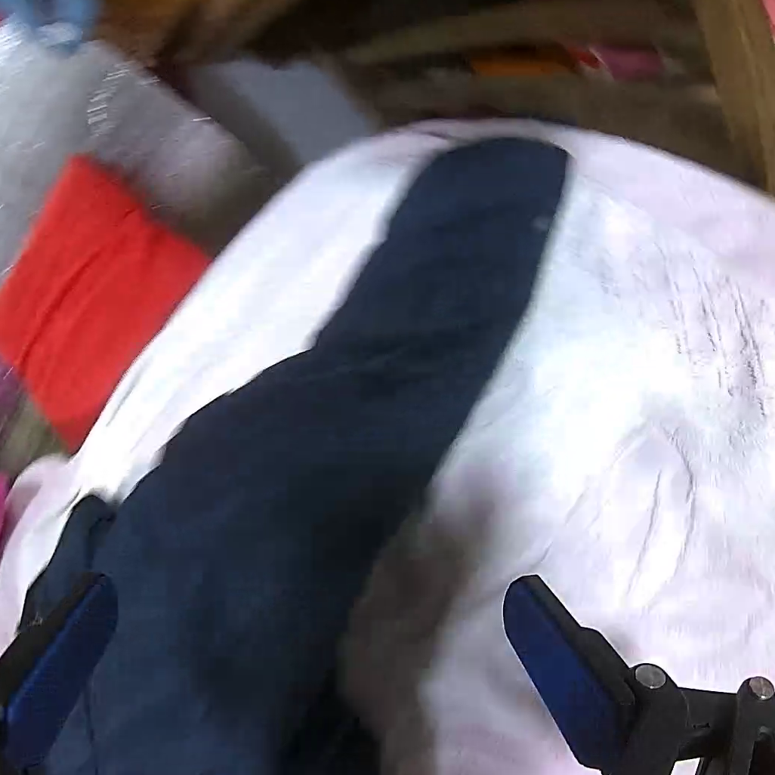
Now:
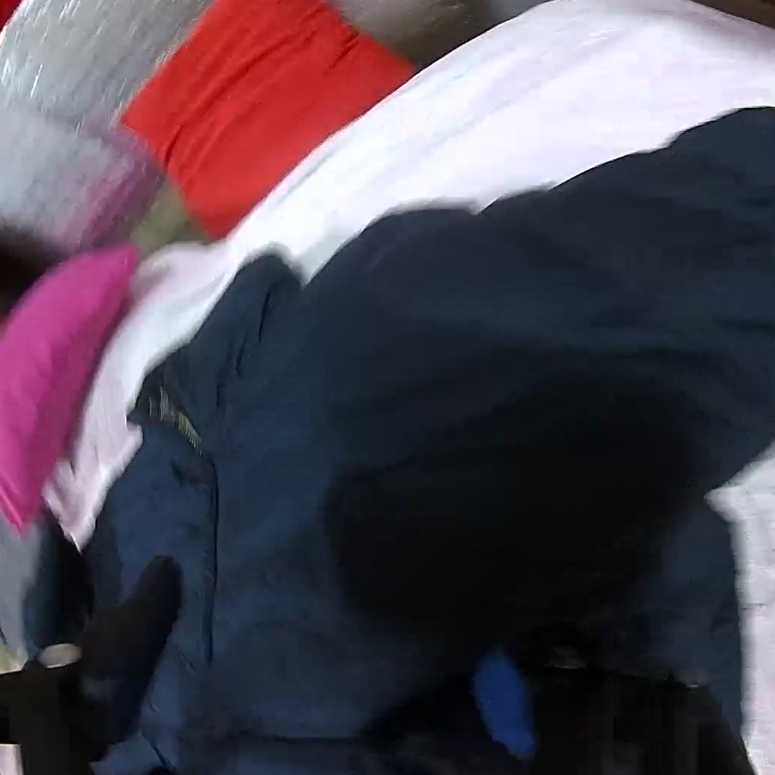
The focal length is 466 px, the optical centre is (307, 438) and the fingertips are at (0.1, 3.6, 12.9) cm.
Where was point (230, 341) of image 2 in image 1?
[70, 569]
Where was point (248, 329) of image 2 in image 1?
[80, 560]
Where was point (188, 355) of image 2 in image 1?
[46, 579]
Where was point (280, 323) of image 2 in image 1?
[104, 546]
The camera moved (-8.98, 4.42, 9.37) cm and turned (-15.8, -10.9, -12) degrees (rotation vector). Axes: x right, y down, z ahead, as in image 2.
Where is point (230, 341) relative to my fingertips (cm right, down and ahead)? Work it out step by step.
Match in image 1: (70, 569)
Lens distortion: too large to triangulate
Depth by eye ~ 29.8 cm
Right of the camera ~ -5.1 cm
Down from the camera ~ -6.4 cm
Offset = (right, down, depth) - fingertips = (-5.1, -6.4, 29.8) - (0.1, 3.6, 12.9) = (-5.2, -10.0, 16.9) cm
Between the fingers? no
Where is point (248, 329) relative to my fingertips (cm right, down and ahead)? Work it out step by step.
Match in image 1: (80, 560)
Lens distortion: too large to triangulate
Depth by eye ~ 29.1 cm
Right of the camera ~ -3.8 cm
Down from the camera ~ -7.0 cm
Offset = (right, down, depth) - fingertips = (-3.8, -7.0, 29.1) - (0.1, 3.6, 12.9) = (-3.9, -10.6, 16.2) cm
Between the fingers? no
